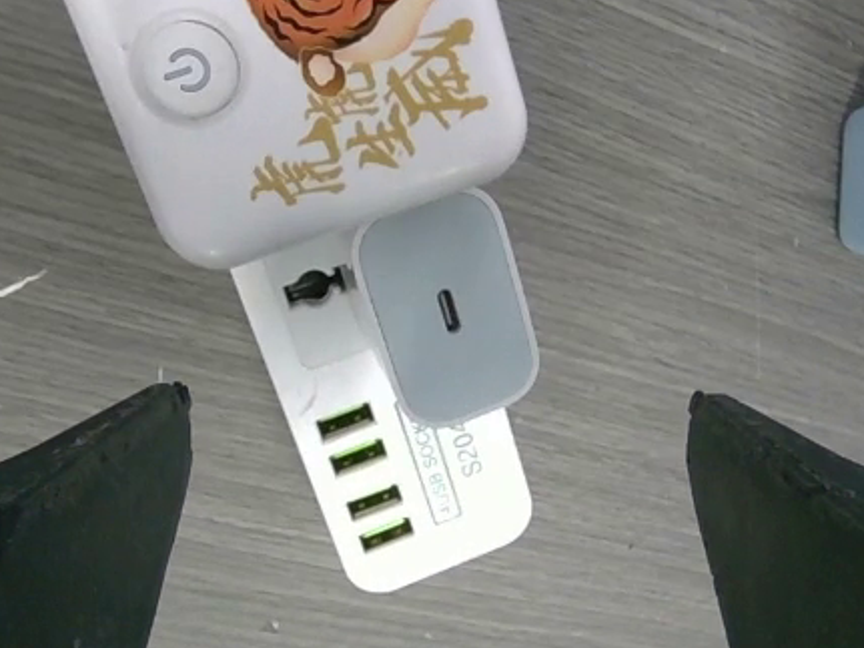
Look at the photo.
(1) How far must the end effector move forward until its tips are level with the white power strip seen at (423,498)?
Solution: Looking down the gripper's axis, the fingertips are behind the white power strip seen at (423,498) by 16 mm.
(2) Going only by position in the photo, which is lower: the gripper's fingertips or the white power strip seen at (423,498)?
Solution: The white power strip seen at (423,498) is lower in the photo.
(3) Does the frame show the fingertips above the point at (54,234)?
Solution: No.
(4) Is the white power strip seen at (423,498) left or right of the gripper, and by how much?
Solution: Measured sideways from the fingers, the position of the white power strip seen at (423,498) is 4 mm to the left.
